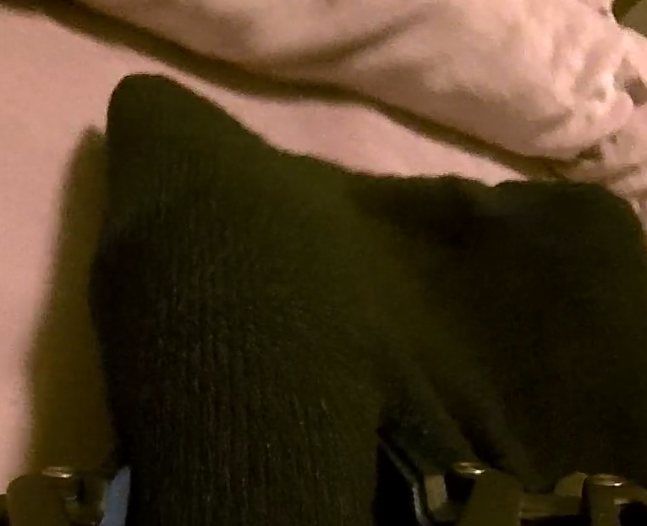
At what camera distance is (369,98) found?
1.525ft

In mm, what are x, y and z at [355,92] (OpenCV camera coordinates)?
(24, -123, 446)

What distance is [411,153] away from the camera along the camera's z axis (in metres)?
0.454

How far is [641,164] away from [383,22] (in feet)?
1.125

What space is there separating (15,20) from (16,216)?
0.469 feet

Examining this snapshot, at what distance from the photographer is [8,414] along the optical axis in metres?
0.190

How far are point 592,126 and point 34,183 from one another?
0.484 meters

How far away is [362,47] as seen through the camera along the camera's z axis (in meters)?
0.413

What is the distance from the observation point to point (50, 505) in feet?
0.274

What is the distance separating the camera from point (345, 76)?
42.5 centimetres

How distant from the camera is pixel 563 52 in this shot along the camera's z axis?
49.6cm

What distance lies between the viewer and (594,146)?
1.881 feet

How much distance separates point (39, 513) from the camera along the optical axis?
0.265ft

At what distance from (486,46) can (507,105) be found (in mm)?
56

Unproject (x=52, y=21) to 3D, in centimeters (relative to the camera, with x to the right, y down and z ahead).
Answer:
(-15.4, -14.2, 32.3)

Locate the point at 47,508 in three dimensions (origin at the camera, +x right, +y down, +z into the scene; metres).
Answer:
(-0.041, 0.037, 0.082)

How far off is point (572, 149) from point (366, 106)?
8.89 inches
